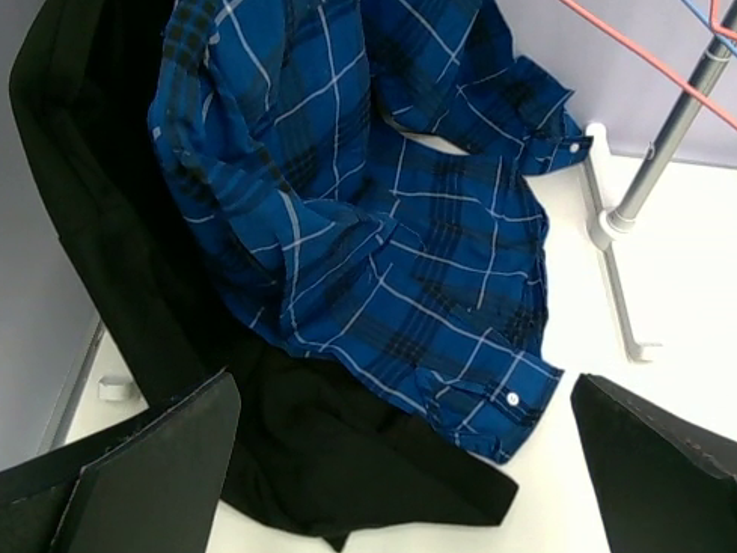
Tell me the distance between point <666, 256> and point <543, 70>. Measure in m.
0.282 m
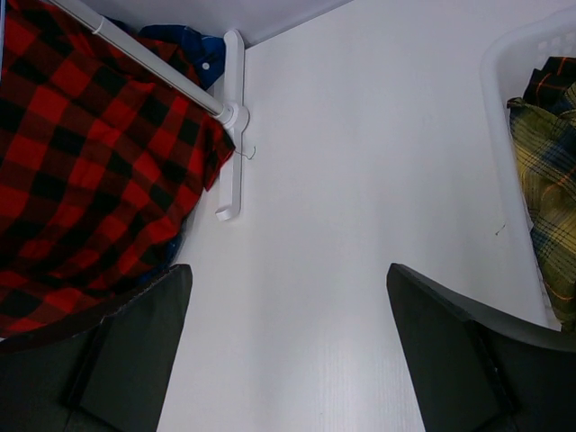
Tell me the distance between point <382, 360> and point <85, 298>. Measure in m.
0.439 m
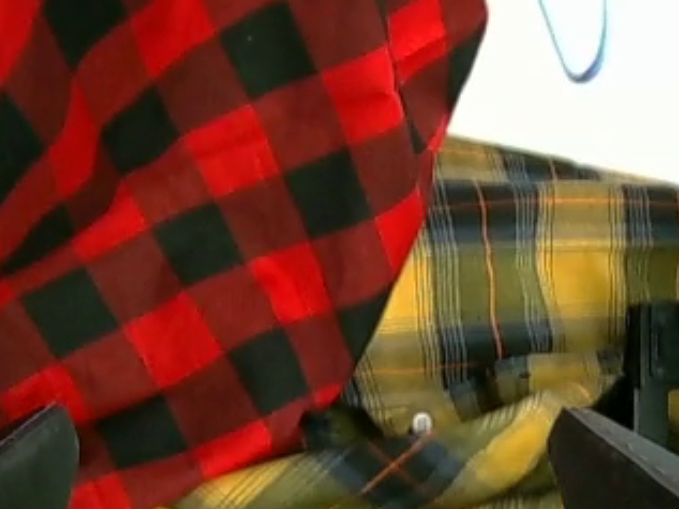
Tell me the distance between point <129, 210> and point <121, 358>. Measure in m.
0.079 m
